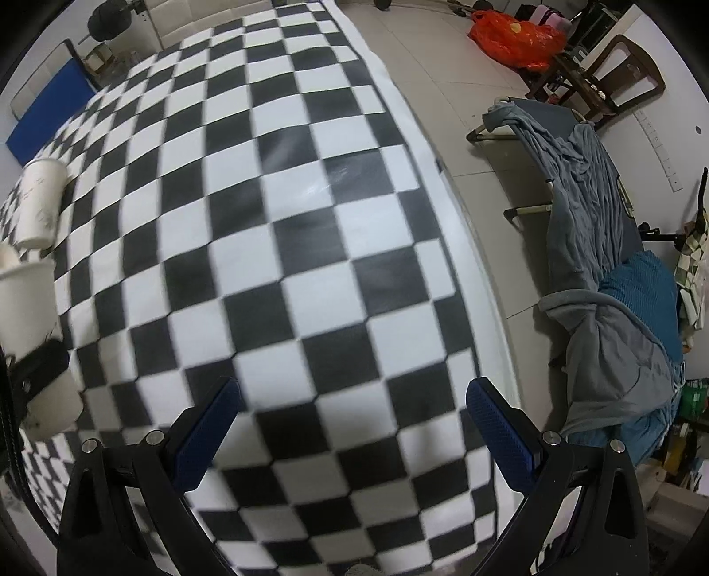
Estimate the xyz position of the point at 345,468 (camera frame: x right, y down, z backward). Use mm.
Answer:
(-5, 119, -169)

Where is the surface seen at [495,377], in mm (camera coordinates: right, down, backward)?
(108, 57, -179)

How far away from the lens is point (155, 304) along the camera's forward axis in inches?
6.67

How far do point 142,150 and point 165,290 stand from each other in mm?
156

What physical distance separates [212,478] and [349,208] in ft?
0.762

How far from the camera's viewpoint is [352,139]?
18.8cm

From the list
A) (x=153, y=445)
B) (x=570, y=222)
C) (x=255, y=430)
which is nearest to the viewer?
(x=153, y=445)

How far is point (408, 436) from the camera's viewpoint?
0.568 ft

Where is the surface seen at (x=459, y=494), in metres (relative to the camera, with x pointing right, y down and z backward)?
(0.089, 0.159, -0.171)

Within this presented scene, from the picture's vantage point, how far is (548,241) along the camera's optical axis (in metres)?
0.794

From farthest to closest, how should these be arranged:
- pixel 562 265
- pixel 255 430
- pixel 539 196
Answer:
1. pixel 539 196
2. pixel 562 265
3. pixel 255 430

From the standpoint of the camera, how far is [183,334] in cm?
17.0

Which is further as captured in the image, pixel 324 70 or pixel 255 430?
pixel 324 70

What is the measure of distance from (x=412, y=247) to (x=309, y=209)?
0.076 metres

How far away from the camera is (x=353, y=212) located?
183 mm

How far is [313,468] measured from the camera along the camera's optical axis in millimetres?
168

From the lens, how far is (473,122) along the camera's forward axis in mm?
1055

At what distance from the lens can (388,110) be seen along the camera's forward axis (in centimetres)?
19.3

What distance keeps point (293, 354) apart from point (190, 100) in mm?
272

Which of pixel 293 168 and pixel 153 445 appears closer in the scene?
pixel 153 445

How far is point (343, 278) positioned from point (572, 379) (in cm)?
109.1

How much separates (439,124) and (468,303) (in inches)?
48.67

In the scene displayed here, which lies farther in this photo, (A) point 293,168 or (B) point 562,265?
(B) point 562,265
